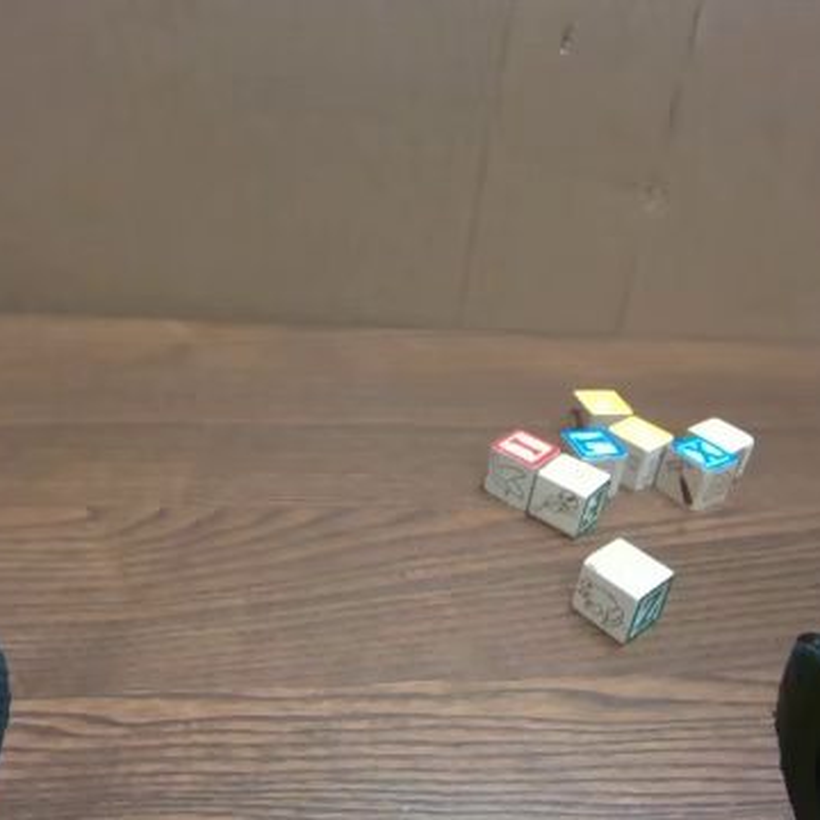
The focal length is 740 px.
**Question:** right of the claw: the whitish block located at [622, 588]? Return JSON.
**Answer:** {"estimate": true}

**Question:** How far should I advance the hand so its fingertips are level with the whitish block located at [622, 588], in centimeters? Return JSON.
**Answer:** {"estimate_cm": 18.9}

